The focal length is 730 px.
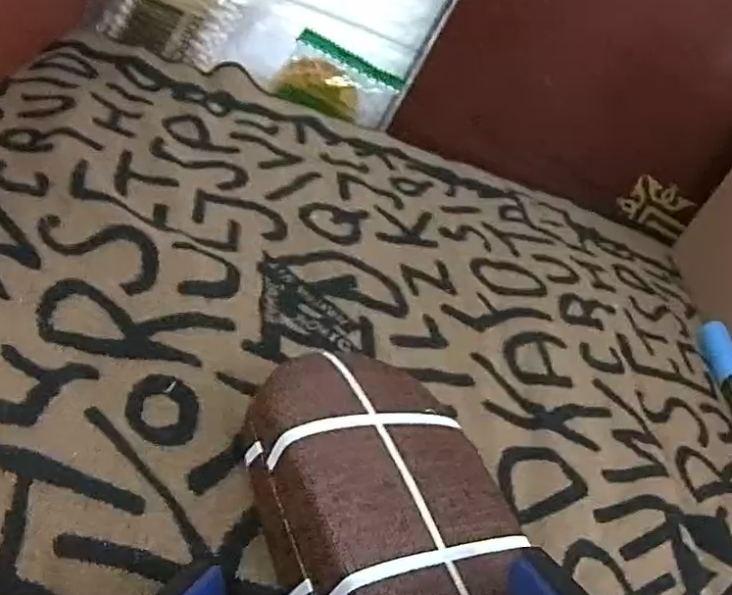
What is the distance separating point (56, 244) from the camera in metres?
0.220

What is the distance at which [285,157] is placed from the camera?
1.074 feet

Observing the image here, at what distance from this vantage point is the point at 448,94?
1.356 ft

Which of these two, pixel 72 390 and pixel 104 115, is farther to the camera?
pixel 104 115

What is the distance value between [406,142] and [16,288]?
0.854ft

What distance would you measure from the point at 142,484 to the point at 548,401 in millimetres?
161

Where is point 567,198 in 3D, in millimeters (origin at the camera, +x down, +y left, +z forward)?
(-65, -128, 455)

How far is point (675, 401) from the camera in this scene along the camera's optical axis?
0.321m

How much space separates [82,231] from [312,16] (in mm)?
218

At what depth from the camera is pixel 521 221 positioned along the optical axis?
1.257 feet

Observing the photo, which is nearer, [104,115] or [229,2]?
[104,115]

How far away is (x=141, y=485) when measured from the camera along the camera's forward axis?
17.1cm

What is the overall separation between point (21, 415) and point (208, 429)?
0.052 m

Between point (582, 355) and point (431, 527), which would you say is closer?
point (431, 527)

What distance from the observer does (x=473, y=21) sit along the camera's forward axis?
387 mm

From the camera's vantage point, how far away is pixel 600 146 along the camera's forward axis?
17.03 inches

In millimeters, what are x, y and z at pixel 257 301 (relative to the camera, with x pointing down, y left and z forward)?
(1, 36, 242)
